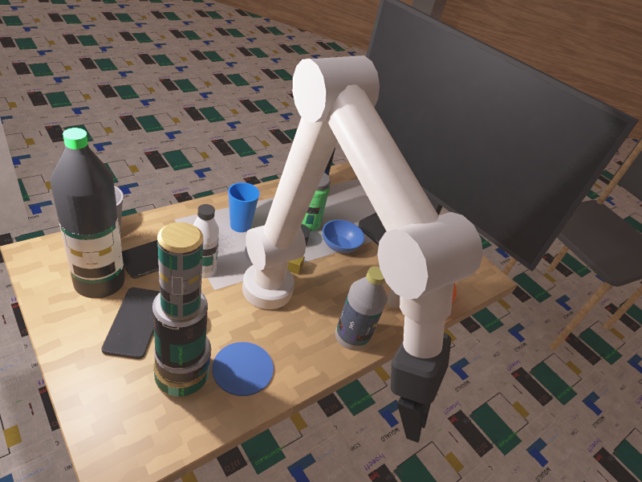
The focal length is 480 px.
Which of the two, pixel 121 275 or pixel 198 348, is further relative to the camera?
pixel 121 275

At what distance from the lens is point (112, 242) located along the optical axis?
80.8 cm

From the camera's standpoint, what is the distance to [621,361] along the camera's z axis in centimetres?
216.0

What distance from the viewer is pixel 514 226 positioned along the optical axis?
0.933 metres

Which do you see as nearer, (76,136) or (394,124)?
(76,136)

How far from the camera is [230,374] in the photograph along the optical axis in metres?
0.802

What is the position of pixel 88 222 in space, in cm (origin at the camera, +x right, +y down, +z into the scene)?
(-36.0, -2.8, 75.0)

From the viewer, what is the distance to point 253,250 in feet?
2.817

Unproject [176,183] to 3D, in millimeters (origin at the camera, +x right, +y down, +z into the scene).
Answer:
(-740, -293, 2473)

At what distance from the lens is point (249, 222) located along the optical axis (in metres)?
1.054

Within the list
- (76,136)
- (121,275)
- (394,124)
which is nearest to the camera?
(76,136)

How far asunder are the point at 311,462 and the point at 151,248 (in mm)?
976

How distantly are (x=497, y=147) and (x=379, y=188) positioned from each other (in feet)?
1.551

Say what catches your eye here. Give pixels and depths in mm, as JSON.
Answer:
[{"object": "block", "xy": [295, 265], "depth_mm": 987}, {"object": "phone", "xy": [132, 325], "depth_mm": 830}, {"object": "bottle", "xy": [362, 311], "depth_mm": 818}]

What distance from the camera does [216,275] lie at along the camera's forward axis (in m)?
0.959

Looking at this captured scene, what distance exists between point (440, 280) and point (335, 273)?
54.9 cm

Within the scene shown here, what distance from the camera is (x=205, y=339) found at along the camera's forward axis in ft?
2.357

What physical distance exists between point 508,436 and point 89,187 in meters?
1.680
